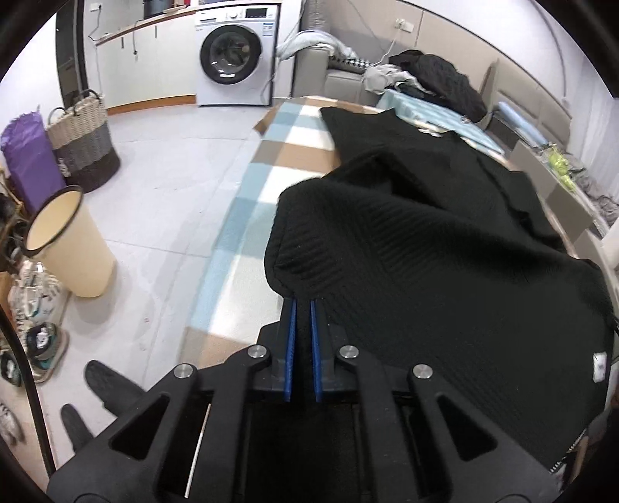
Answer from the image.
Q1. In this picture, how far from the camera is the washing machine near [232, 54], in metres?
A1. around 1.50 metres

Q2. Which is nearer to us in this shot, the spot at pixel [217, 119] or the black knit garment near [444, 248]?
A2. the black knit garment near [444, 248]

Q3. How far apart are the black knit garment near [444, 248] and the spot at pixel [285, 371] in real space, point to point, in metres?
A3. around 0.18 metres

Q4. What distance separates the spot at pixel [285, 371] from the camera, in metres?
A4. around 0.07 metres

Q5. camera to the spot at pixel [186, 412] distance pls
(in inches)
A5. around 2 inches

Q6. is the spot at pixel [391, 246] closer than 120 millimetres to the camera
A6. nope

